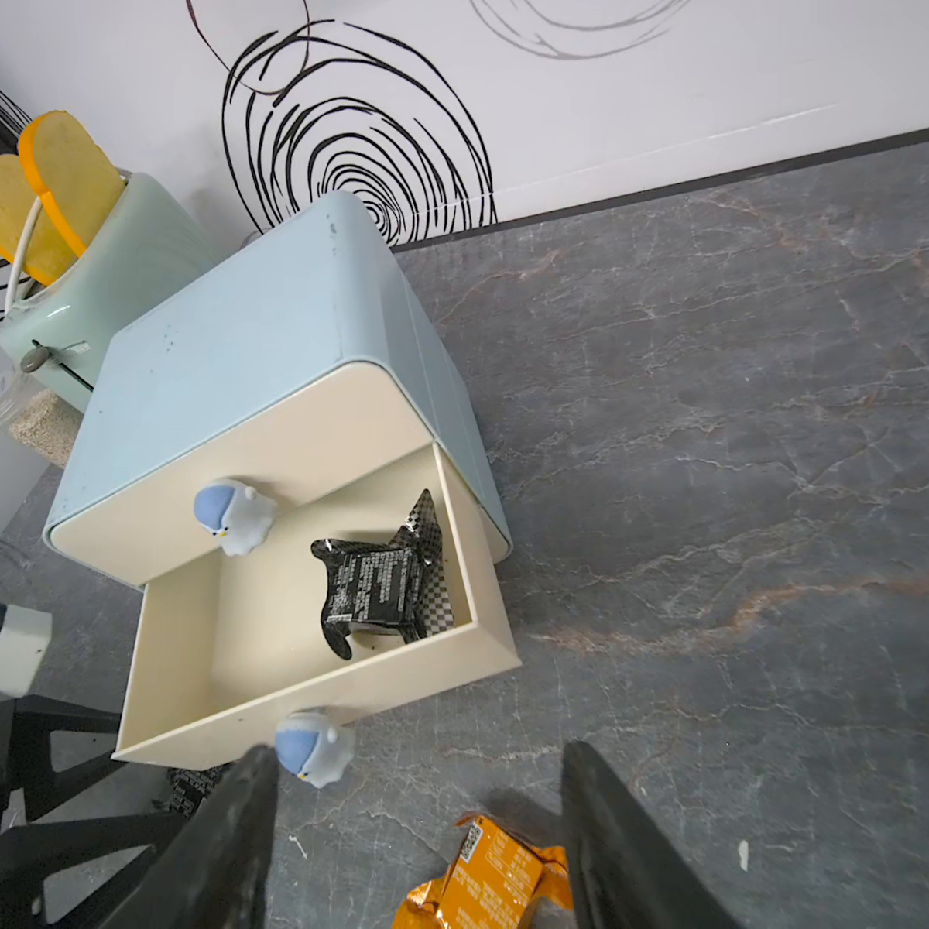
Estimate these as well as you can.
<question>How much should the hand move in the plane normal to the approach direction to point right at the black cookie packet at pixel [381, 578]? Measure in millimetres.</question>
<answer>Left: 19 millimetres and down: 63 millimetres.</answer>
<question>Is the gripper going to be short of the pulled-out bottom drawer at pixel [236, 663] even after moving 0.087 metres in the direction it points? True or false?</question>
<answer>True.</answer>
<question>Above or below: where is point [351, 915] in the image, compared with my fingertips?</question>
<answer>Below.</answer>
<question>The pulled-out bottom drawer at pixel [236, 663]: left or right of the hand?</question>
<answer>Left.</answer>
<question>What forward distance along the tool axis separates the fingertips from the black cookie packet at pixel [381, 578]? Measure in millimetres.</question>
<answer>129 millimetres.</answer>
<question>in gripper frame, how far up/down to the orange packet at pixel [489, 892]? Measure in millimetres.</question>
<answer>Down: 149 millimetres.</answer>
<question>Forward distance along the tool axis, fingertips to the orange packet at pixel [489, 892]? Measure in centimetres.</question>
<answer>5.2 centimetres.</answer>
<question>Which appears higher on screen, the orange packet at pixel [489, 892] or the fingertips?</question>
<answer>The fingertips.</answer>
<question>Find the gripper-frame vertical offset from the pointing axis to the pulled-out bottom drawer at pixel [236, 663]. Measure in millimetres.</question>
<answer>Down: 123 millimetres.</answer>
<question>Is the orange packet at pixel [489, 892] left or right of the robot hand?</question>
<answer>Right.</answer>
